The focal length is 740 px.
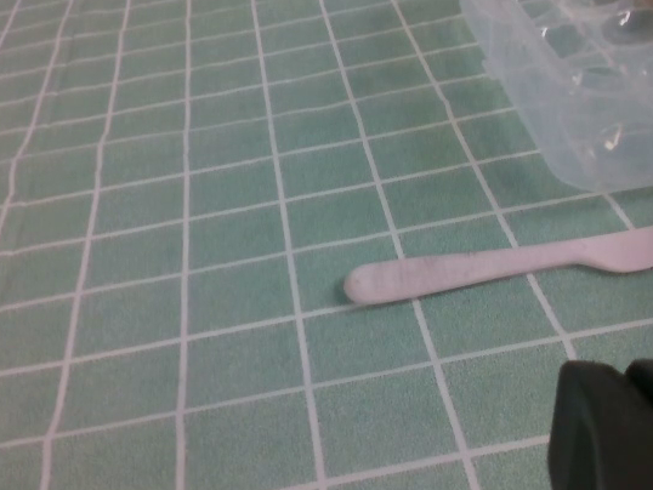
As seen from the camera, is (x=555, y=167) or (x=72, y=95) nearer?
(x=555, y=167)

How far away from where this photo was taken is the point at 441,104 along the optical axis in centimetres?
39.9

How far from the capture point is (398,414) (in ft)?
0.839

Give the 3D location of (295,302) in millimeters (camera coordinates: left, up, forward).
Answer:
(13, -24, 304)

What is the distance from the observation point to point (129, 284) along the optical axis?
0.330m

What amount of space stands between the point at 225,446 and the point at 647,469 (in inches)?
7.79

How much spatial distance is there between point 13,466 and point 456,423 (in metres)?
0.158

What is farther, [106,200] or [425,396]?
[106,200]

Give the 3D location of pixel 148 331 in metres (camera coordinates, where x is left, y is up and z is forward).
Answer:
(0.073, -0.036, 0.306)

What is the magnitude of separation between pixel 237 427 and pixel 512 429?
95 millimetres

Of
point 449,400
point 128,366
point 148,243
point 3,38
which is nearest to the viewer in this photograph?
point 449,400

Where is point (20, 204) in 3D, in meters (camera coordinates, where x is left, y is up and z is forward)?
(0.160, 0.021, 0.392)

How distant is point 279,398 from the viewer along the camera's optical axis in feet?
0.882

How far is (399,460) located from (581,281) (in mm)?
105

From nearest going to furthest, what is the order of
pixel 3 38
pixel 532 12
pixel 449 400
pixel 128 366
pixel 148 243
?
pixel 449 400 < pixel 128 366 < pixel 148 243 < pixel 532 12 < pixel 3 38

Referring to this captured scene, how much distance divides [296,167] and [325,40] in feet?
0.447

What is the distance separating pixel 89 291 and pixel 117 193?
0.238 ft

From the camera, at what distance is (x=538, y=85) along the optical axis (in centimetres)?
31.8

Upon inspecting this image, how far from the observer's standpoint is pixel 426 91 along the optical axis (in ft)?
1.349

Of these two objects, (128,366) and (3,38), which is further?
(3,38)

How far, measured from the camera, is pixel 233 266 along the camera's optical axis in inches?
12.91

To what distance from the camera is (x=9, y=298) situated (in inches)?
13.22

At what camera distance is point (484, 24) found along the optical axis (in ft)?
1.222
